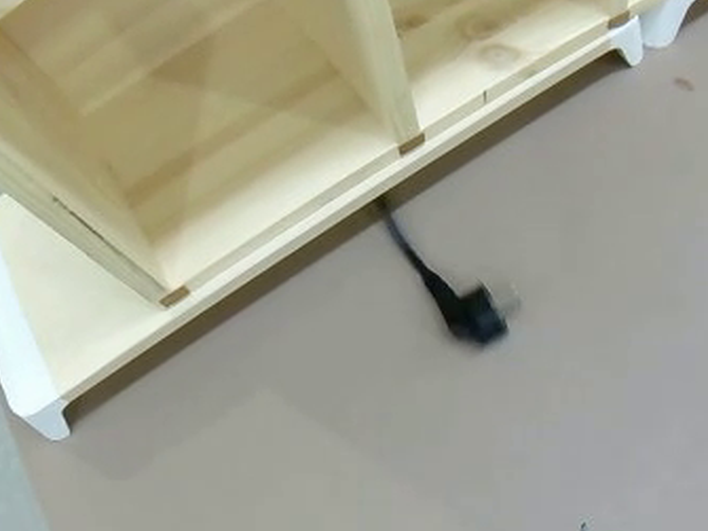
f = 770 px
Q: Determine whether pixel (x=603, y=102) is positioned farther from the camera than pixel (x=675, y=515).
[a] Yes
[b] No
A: [a]
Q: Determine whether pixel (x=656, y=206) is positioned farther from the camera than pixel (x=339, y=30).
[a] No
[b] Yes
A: [b]
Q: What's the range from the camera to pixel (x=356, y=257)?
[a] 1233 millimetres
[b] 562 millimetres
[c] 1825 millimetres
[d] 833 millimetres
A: [b]
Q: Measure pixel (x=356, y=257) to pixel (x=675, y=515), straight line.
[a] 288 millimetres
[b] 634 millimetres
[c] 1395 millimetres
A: [a]
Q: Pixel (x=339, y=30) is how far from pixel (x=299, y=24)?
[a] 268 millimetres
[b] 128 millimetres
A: [b]
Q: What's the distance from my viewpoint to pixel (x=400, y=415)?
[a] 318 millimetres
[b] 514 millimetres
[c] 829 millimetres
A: [b]
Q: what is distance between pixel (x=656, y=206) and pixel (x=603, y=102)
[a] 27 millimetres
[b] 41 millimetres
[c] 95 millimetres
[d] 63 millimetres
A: [c]
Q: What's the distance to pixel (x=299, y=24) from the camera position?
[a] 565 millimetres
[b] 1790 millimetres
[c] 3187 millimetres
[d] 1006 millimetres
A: [a]
